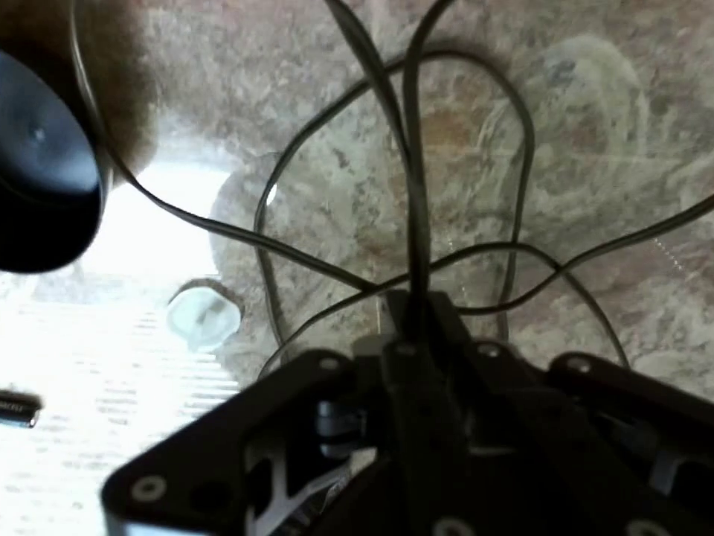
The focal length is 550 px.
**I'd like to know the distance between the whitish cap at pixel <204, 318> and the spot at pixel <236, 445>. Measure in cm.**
19.5 centimeters

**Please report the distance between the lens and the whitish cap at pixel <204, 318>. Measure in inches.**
11.0 inches

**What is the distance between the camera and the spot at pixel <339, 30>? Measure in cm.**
20.5 centimeters

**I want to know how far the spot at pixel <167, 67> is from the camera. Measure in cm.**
21.0 centimeters

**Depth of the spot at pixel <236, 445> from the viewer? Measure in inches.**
3.7 inches

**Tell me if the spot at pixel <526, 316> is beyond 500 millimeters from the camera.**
no

